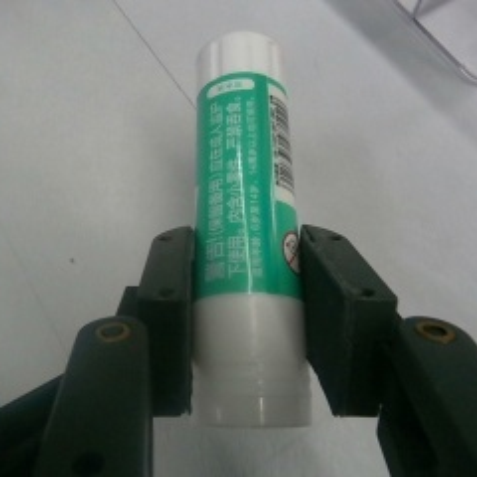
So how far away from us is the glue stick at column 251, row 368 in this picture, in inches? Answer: Around 3.1 in.
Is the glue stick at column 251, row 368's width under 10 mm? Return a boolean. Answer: False
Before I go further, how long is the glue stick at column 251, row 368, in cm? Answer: Around 8.3 cm.
